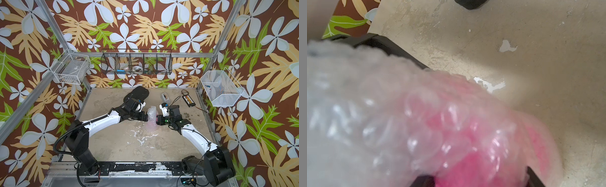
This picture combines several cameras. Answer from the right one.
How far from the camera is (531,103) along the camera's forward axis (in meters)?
0.221

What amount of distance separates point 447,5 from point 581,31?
0.938 ft

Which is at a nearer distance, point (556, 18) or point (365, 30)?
point (556, 18)

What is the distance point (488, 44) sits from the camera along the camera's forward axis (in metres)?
0.287

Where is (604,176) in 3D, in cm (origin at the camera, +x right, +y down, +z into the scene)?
(15.1, 7.8, 16.1)

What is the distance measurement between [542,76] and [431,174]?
0.628 feet

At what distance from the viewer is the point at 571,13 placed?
0.676 ft

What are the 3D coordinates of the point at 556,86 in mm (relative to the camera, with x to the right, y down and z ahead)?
(129, -9, 204)

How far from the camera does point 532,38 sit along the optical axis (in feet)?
0.773

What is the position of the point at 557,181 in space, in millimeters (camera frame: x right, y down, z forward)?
(115, 92, 186)

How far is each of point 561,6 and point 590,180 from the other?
0.206 metres

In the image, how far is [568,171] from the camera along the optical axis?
182 millimetres

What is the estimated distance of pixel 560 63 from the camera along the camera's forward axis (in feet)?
0.673

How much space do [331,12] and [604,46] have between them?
0.853 ft

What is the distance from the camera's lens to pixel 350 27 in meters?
0.654

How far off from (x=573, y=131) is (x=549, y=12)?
6.26 inches

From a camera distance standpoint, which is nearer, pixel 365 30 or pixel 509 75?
pixel 509 75

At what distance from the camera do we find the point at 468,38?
0.319 meters

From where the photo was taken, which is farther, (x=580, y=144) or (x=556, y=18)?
(x=556, y=18)

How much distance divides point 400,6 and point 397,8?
0.058 feet

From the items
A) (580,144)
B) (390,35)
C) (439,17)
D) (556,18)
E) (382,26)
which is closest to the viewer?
(580,144)

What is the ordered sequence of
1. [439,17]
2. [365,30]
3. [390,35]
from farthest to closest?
[365,30] > [390,35] > [439,17]

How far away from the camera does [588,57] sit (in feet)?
0.609
